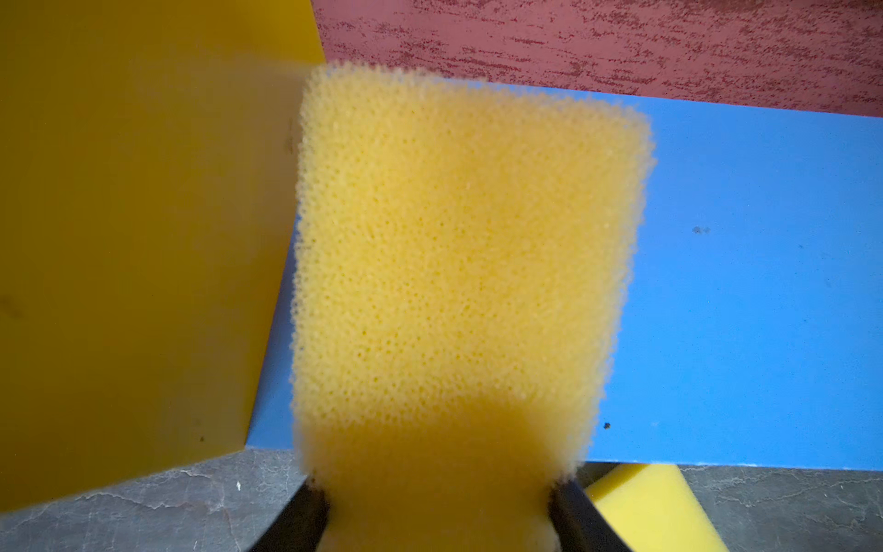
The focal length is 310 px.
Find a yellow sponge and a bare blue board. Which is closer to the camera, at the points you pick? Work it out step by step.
Yellow sponge: pixel (470, 194), depth ≈ 6.2 cm
Bare blue board: pixel (746, 380), depth ≈ 14.5 cm
Depths: 6.2 < 14.5
Closer to the camera: yellow sponge
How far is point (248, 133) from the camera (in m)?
0.11
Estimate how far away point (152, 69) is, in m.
0.07
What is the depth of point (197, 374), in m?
0.10
